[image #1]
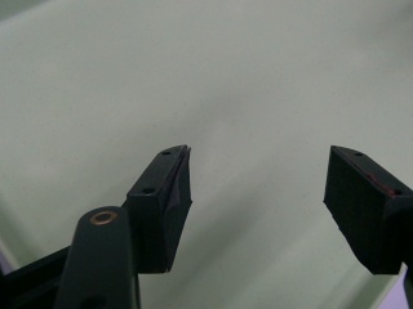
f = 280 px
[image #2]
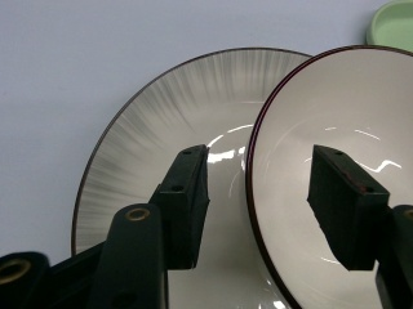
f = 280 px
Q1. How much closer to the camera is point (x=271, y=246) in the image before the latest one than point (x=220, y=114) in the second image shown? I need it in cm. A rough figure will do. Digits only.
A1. 4

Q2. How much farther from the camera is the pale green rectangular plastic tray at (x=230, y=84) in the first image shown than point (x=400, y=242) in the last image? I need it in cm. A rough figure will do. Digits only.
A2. 16

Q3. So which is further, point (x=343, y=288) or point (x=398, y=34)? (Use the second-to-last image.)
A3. point (x=398, y=34)

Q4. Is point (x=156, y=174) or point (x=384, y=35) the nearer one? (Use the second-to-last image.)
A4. point (x=156, y=174)

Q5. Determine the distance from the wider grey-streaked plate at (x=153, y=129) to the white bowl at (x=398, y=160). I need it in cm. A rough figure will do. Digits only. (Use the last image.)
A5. 18

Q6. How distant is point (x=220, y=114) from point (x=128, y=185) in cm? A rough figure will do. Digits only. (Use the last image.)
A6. 9

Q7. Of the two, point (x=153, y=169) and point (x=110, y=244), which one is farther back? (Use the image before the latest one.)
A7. point (x=153, y=169)

